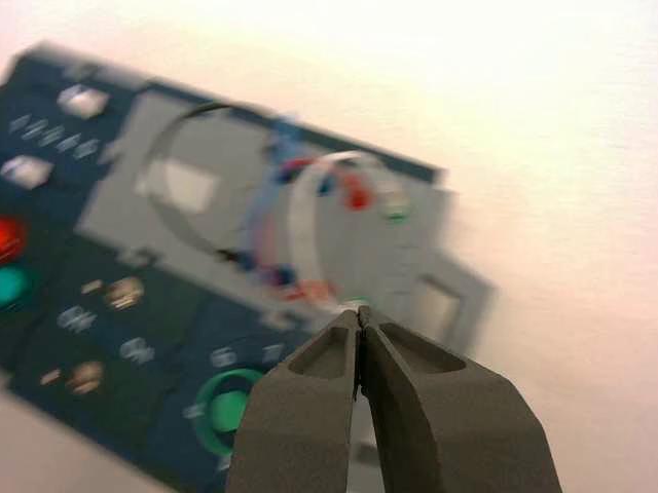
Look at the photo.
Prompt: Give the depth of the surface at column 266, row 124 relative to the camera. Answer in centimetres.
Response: 26.5 cm.

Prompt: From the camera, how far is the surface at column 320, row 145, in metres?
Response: 0.257 m.

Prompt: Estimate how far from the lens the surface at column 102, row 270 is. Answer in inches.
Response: 10.5 in.

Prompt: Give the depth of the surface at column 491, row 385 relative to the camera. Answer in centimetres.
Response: 8.2 cm.

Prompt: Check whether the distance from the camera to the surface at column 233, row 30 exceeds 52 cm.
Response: No.

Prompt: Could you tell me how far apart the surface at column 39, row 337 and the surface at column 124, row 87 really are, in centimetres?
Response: 16.7 cm.

